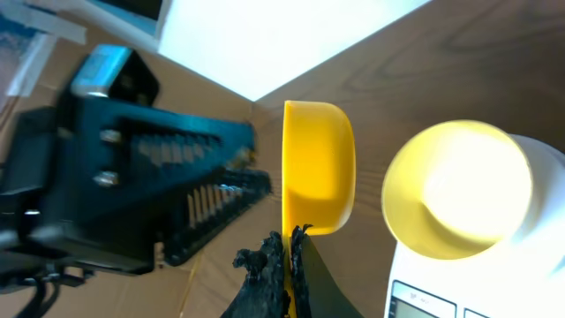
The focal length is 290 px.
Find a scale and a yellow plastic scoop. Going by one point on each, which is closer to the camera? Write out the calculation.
Scale: at (505, 283), depth ~ 21.8 cm
Yellow plastic scoop: at (319, 142), depth ~ 11.4 cm
Comparison: 11.4 < 21.8
Answer: yellow plastic scoop
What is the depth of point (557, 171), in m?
0.209
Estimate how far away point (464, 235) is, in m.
0.243
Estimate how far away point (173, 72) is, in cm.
91.4
